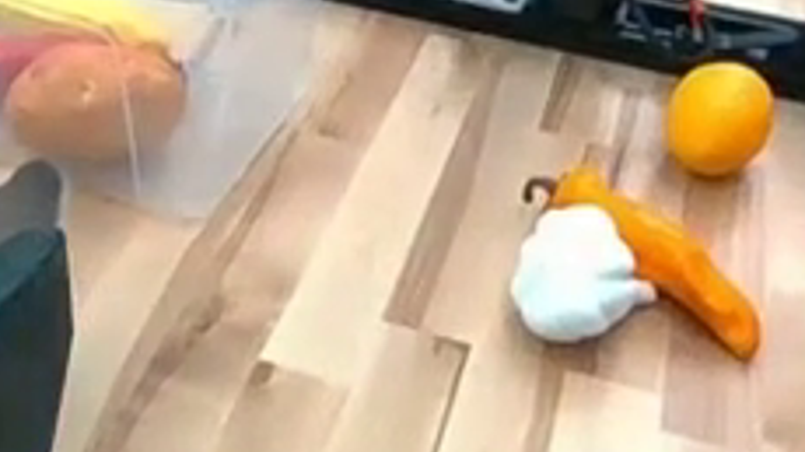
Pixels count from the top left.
Operator: What width must the gripper clear to close on the orange fruit? Roughly is fine. Don't use digits.
Robot: Six centimetres.
Operator: What depth does the camera see the yellow pepper at (677, 264) at? Roughly is fine. Don't use digits.
Robot: Fifty-three centimetres.
